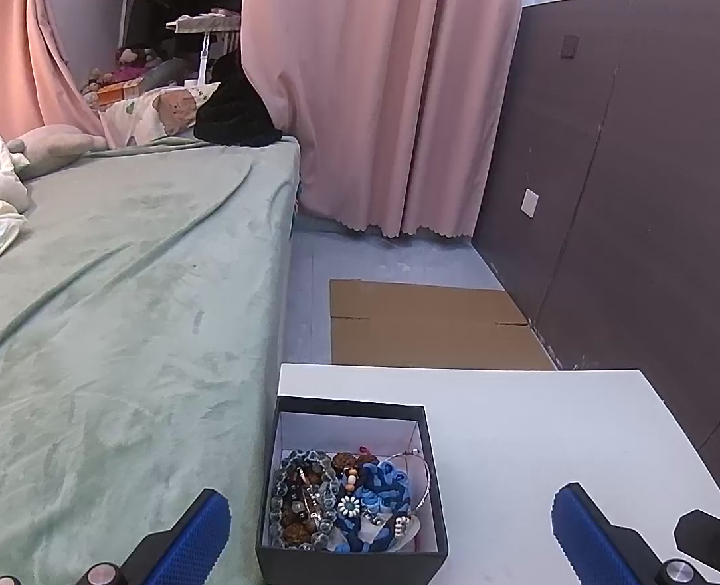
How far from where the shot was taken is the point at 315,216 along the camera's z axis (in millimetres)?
1783

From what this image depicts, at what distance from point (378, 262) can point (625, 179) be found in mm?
981

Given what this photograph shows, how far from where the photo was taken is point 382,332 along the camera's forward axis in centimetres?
122.6

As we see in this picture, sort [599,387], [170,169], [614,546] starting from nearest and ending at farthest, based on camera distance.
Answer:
1. [614,546]
2. [599,387]
3. [170,169]

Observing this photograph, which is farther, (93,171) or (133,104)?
(133,104)

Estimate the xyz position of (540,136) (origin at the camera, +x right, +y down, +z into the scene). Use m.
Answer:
(0.620, -0.585, 1.292)

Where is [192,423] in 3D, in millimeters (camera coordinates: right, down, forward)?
(-144, 105, 312)

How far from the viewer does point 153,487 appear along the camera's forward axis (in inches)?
9.95

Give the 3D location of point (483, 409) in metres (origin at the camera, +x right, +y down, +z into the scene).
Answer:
(0.117, 0.108, 0.361)

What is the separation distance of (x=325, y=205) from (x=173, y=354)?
55.86 inches

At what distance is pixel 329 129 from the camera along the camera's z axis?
1.554 metres

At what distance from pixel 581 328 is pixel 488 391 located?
829mm

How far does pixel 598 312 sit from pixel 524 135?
0.787 meters

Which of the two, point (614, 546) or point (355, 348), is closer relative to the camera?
point (614, 546)

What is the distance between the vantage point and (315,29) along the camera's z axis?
1.306 metres

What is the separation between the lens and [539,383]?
401mm

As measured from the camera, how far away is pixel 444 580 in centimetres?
21.4

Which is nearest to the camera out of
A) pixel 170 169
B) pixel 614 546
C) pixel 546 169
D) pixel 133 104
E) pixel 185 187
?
pixel 614 546

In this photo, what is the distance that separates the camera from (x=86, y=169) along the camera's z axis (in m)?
1.144

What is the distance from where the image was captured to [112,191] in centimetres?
89.1

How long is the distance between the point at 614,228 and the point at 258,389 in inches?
38.72

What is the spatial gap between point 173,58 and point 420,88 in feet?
4.801

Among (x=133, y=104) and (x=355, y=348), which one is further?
(x=133, y=104)
